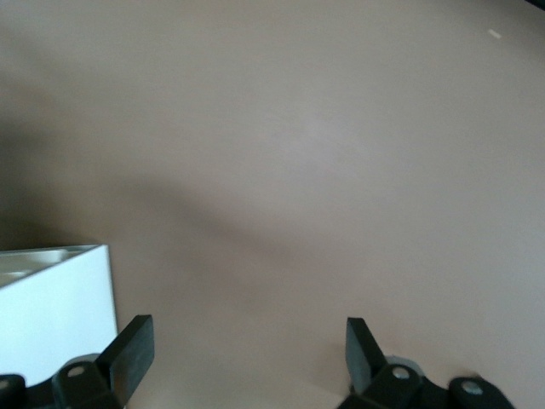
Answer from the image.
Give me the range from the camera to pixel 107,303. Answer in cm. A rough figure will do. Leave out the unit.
51
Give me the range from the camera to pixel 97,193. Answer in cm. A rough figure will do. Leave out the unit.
51
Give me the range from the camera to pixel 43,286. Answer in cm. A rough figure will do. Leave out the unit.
35
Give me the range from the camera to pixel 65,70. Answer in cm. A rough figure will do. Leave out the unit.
49
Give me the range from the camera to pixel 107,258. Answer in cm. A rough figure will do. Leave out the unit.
52
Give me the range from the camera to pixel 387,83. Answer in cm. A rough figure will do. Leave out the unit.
49
